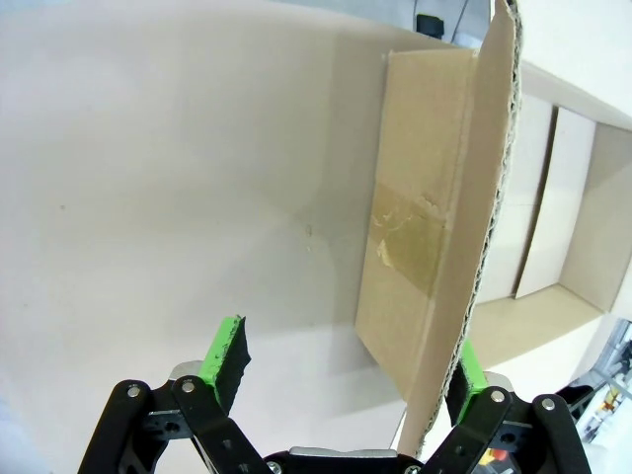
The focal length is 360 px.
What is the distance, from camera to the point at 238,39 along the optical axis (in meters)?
0.210

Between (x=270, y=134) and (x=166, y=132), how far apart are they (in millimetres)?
73

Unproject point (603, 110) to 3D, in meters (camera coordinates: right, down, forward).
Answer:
(0.265, -0.122, 0.237)

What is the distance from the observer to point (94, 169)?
210 mm

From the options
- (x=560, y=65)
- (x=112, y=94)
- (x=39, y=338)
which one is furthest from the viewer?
(x=39, y=338)

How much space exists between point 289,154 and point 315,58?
0.239 feet

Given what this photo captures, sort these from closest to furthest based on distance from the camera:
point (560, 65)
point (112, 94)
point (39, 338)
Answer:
point (560, 65)
point (112, 94)
point (39, 338)

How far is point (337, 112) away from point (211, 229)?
5.00 inches

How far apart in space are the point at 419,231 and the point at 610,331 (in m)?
0.839

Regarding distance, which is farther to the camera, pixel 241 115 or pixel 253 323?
pixel 253 323

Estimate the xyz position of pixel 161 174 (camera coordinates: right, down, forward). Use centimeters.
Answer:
(-10.7, -4.7, 22.9)

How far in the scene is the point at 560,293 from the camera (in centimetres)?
42.1

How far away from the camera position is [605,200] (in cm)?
36.2

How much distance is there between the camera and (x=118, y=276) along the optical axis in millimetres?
245

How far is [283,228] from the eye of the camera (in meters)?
0.276

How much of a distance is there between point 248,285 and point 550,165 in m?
0.353

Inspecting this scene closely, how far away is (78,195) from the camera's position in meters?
0.212

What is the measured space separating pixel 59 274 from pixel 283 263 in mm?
183

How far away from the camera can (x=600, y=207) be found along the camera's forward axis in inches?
14.59

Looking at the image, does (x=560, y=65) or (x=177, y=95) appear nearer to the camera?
(x=560, y=65)

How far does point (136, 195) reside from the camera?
0.228 meters

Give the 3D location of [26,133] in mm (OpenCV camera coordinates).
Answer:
(-201, -75, 181)
